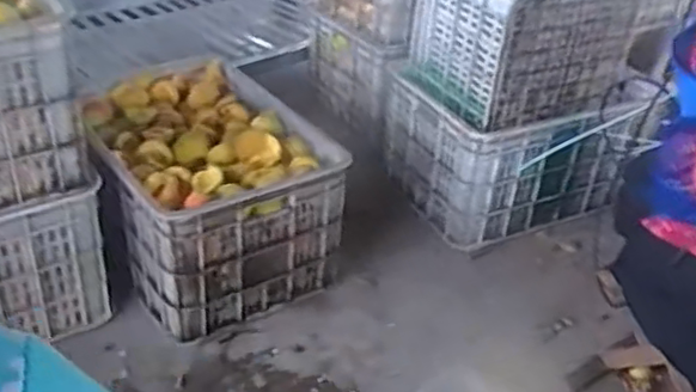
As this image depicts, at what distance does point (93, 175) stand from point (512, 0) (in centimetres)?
80.1

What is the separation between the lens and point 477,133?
4.794 feet

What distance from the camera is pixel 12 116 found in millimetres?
1044

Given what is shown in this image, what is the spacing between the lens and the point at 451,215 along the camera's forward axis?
5.113ft

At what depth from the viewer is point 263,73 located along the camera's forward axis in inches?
81.03

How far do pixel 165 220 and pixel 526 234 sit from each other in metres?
0.852

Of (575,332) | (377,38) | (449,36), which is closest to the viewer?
(575,332)

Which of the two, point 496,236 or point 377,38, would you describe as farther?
point 377,38

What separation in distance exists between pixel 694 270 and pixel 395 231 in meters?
0.748

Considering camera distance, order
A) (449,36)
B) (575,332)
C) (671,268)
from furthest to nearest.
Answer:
(449,36) → (575,332) → (671,268)

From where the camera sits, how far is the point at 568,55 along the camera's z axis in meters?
1.494

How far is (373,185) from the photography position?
5.545 feet

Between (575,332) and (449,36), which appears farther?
(449,36)

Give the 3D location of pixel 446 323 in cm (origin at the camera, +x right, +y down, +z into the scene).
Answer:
(18.1, 23.4, 136.6)

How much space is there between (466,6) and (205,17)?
1.107 metres

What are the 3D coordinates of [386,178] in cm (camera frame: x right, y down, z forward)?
(8.9, -4.0, 170.4)

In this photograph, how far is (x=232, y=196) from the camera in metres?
1.190

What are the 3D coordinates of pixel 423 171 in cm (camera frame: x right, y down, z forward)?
(16.8, -5.4, 164.2)

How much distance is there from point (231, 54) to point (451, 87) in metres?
0.762

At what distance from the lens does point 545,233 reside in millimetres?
1704

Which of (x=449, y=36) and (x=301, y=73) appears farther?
(x=301, y=73)

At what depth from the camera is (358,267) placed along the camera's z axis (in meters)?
1.451

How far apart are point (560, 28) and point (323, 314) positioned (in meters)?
0.712
